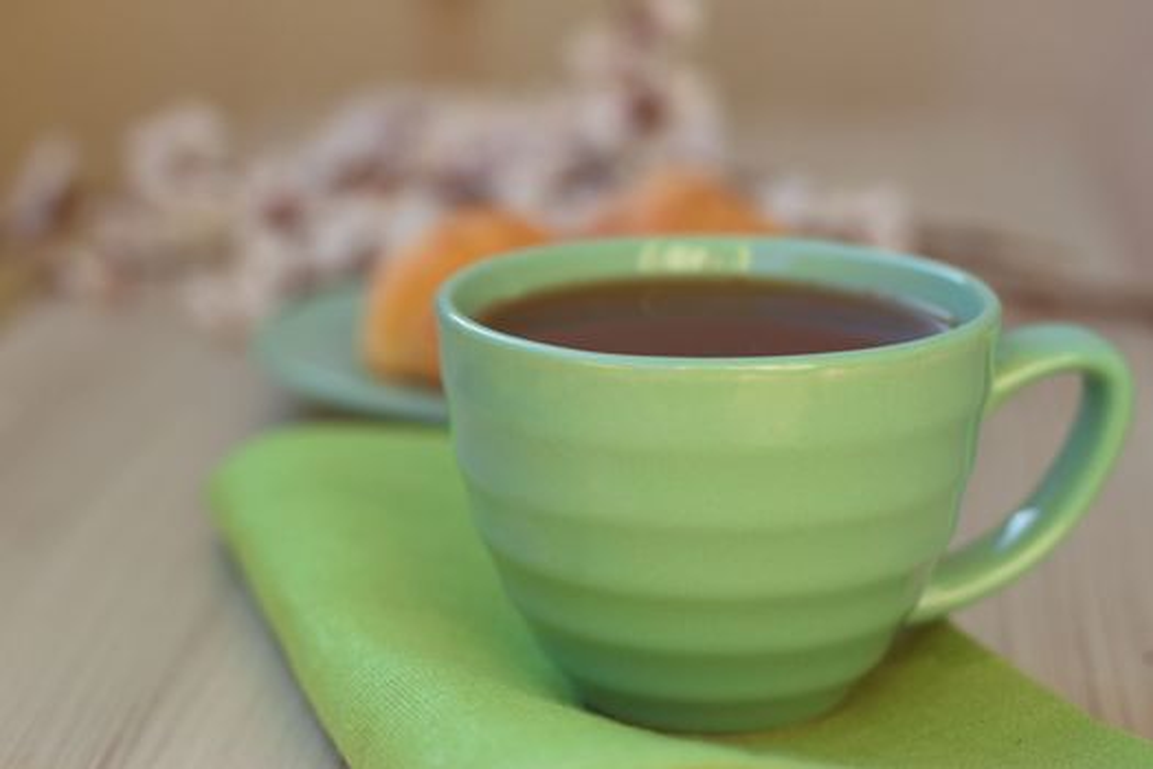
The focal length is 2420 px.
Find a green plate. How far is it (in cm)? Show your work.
Position in the image: (337, 361)
Opposite edges: (271, 319), (442, 422)
Size in pixels = sqrt((442 - 271)**2 + (422 - 319)**2) = 200 px
True size ~ 5.4 cm
Distance = focal length * true size / size in pixels = 2420 * 5.4 / 200 = 65.3 cm
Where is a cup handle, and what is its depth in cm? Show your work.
Position in the image: (1061, 473)
Opposite edges: (934, 618), (1099, 337)
Size in pixels = sqrt((1099 - 934)**2 + (618 - 337)**2) = 326 px
True size ~ 6.1 cm
Distance = focal length * true size / size in pixels = 2420 * 6.1 / 326 = 45.3 cm
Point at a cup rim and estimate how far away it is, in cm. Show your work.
Position in the image: (721, 363)
Opposite edges: (435, 302), (998, 310)
Size in pixels = sqrt((998 - 435)**2 + (310 - 302)**2) = 563 px
True size ~ 10.0 cm
Distance = focal length * true size / size in pixels = 2420 * 10.0 / 563 = 43.0 cm
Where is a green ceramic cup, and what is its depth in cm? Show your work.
Position in the image: (749, 482)
Opposite edges: (473, 502), (1118, 449)
Size in pixels = sqrt((1118 - 473)**2 + (502 - 449)**2) = 647 px
True size ~ 11.2 cm
Distance = focal length * true size / size in pixels = 2420 * 11.2 / 647 = 41.9 cm
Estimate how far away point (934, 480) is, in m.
0.419
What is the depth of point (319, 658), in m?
0.446
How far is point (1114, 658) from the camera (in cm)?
49.2
